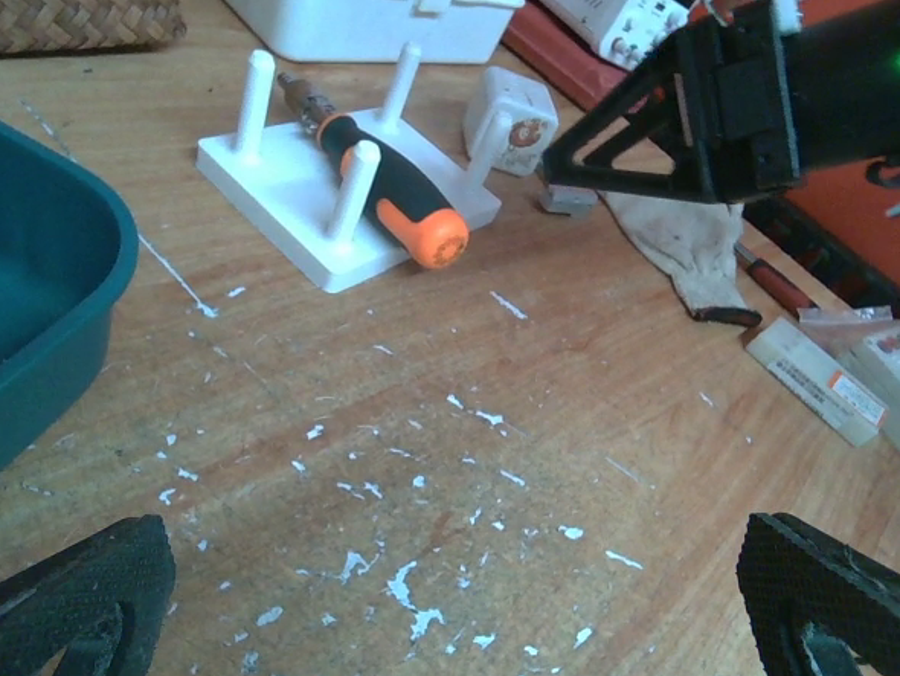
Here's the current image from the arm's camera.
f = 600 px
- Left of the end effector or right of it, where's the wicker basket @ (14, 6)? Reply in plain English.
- Relative to the end effector, the wicker basket falls on the left.
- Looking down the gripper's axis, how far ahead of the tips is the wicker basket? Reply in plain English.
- Moving straight along its axis, the tool tip reaches the level of the wicker basket after 11.1 inches.
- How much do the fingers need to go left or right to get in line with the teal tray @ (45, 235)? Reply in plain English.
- The TCP must translate sideways to align with the teal tray, by 6.2 inches to the left.
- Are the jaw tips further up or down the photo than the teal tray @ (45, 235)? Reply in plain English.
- The jaw tips are further down in the photo.
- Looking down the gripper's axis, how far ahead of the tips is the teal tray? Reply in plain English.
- In the pointing direction, the distance still to close between the jaws and the teal tray is 5.7 inches.
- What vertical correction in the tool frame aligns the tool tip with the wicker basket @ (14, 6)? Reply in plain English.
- The TCP, moving up or down in gripper coordinates to center on the wicker basket @ (14, 6), needs to go 3.7 inches up.
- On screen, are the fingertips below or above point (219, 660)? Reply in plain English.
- The fingertips appear above point (219, 660) in the image.
